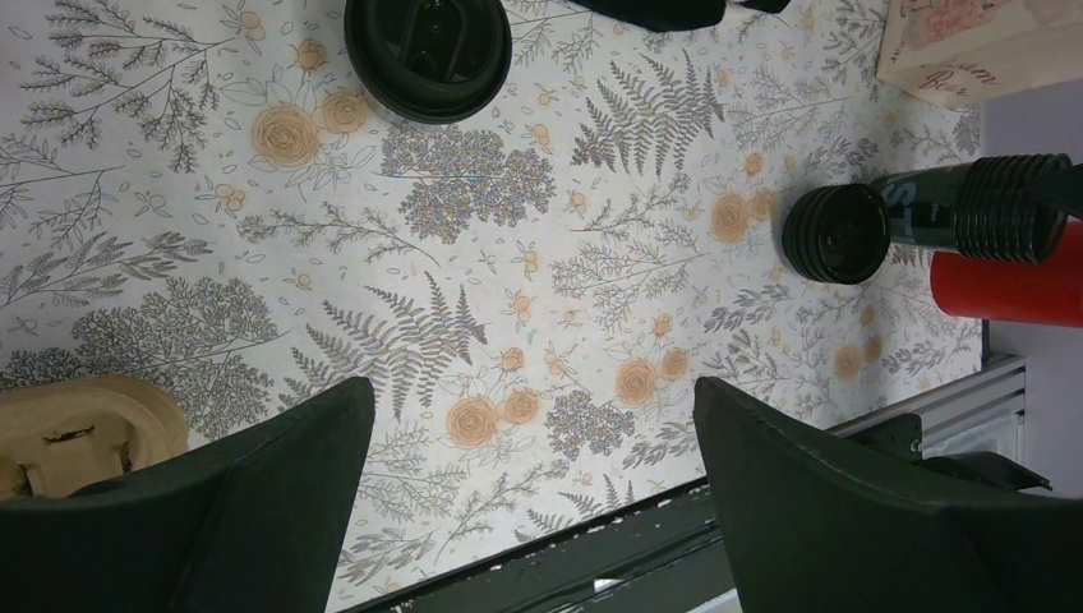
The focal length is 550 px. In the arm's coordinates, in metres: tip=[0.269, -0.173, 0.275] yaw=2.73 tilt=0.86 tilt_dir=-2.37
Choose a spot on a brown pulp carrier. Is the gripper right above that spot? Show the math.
Brown pulp carrier: pixel (78, 428)
Where the gripper would land: (391, 307)
Offset right in the image: about -0.171 m
Offset up in the image: about -0.056 m
Image right, in the arm's axes = (cos(yaw), sin(yaw)) = (cos(2.73), sin(2.73)) = (-0.916, 0.400)
Image up, in the arm's axes = (-sin(yaw), cos(yaw)) = (-0.400, -0.916)
Move = offset right * image right + offset up * image up = -0.171 * (-0.916, 0.400) + (-0.056) * (-0.400, -0.916) = (0.179, -0.017) m
Goal = tip + move = (0.269, -0.173) + (0.179, -0.017) = (0.448, -0.190) m
Distance to move = sqrt(0.179^2 + (-0.017)^2) = 0.180 m
Lined up (within 0.02 m)? 0.180 >= 0.02, so no
